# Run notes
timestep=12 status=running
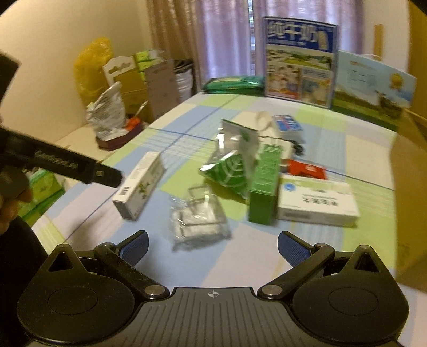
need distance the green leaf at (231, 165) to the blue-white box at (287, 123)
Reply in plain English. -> Measured in 3D, the distance from the green leaf at (231, 165) to the blue-white box at (287, 123) is 19.7 cm.
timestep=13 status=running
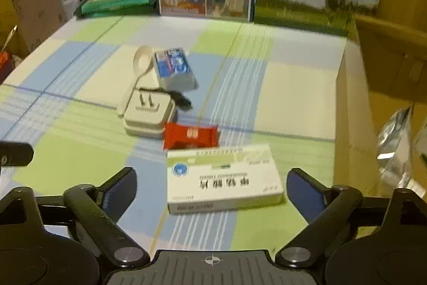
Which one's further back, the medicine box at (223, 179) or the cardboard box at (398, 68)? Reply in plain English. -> From the camera's viewpoint, the farther of the medicine box at (223, 179) and the cardboard box at (398, 68) is the cardboard box.
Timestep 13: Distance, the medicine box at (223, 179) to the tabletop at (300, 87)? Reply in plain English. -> The distance separating the medicine box at (223, 179) and the tabletop at (300, 87) is roughly 22.9 cm.
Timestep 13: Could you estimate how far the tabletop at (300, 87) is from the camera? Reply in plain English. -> The distance from the camera to the tabletop at (300, 87) is 45.1 cm.
